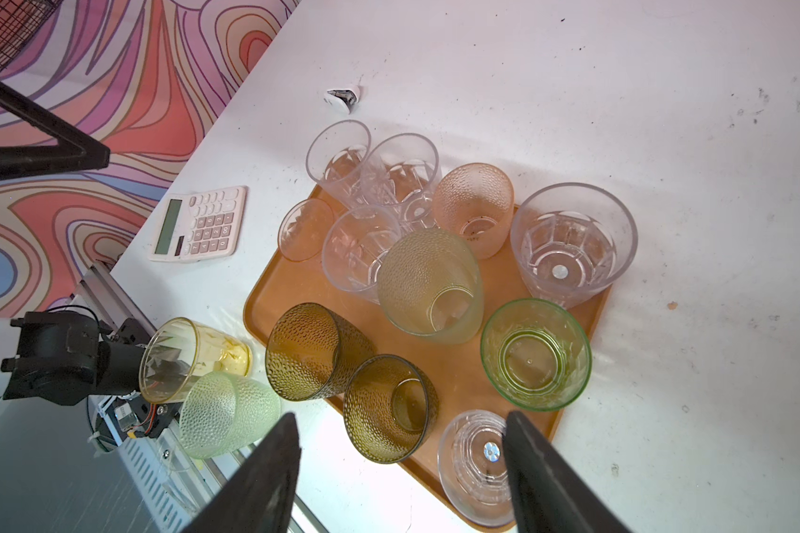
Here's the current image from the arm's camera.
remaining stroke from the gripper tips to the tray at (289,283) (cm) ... 30.2
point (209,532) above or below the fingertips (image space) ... below
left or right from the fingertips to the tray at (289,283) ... left
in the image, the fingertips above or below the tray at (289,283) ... below
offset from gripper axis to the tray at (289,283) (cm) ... left by 13.7 / down by 14.6
